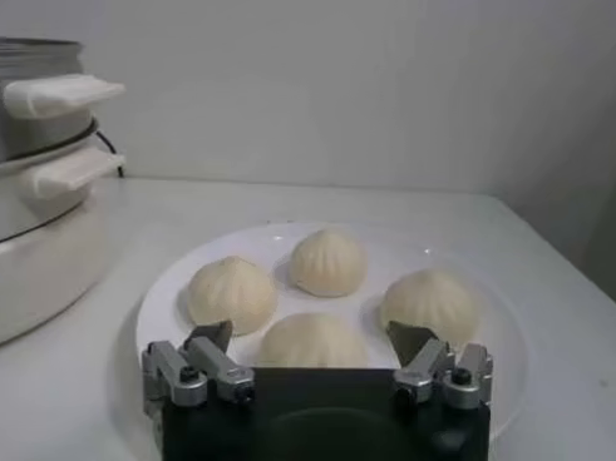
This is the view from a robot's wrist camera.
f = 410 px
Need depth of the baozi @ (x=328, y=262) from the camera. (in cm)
38.5 centimetres
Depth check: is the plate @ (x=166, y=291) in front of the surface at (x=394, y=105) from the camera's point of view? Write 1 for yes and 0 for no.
1
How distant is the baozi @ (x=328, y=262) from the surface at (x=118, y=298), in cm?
20.3 centimetres
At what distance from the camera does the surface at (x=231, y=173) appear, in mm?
673 millimetres
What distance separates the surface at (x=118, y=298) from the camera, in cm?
38.5 centimetres
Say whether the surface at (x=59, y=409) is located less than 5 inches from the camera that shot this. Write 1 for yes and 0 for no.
0
